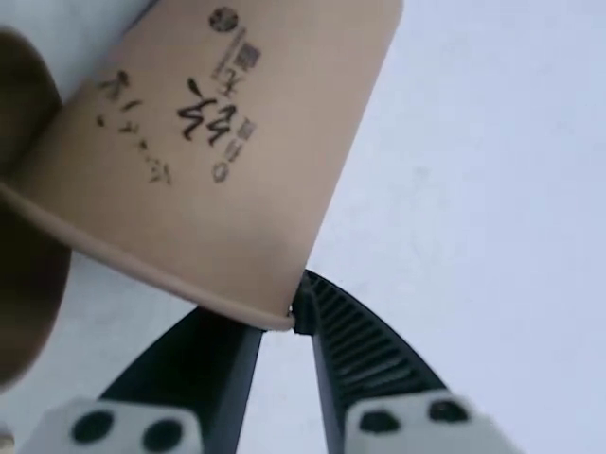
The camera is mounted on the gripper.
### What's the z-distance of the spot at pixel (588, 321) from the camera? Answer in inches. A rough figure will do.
9in from the camera.

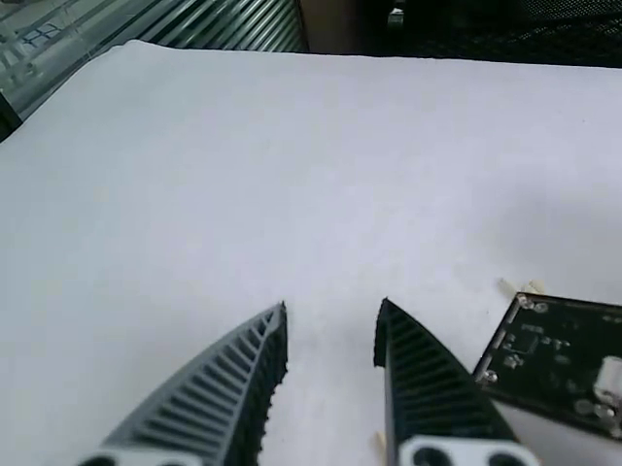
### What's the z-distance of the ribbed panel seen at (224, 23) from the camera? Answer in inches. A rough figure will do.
33in from the camera.

